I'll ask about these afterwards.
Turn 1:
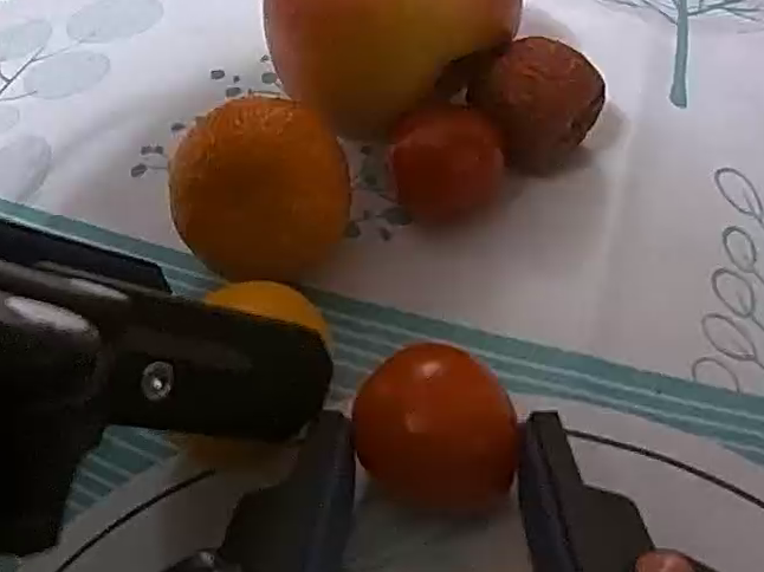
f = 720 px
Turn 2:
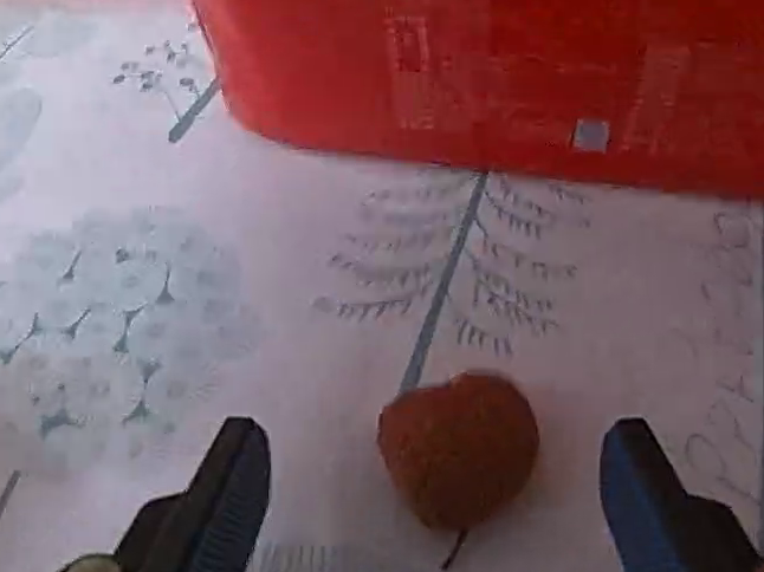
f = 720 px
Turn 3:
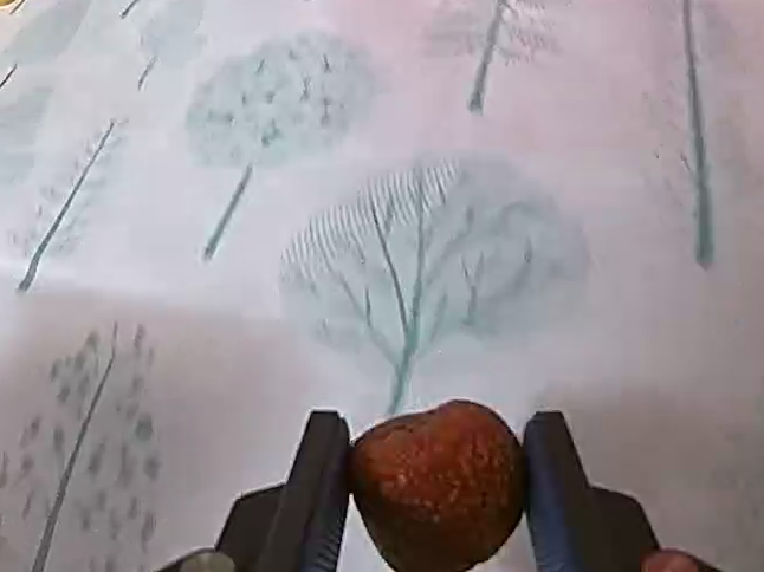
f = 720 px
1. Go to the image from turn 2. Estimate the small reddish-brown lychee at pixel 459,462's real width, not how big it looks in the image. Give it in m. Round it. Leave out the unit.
0.03
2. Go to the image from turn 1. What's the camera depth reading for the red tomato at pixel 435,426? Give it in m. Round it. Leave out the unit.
0.11
